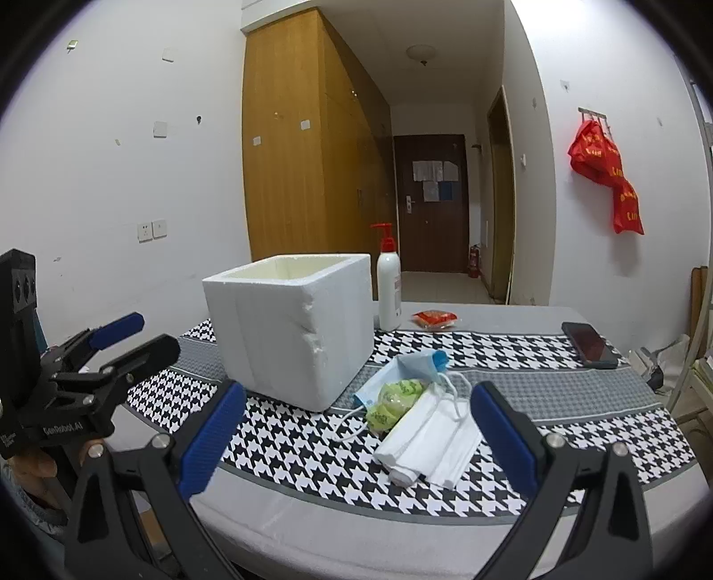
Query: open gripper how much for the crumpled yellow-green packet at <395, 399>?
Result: 3.6 centimetres
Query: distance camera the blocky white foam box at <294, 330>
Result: 27.6 centimetres
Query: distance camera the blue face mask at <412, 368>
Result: 33.4 centimetres
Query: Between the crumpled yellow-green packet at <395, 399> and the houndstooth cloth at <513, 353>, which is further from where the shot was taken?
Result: The houndstooth cloth
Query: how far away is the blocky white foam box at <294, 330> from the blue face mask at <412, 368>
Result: 15.6 centimetres
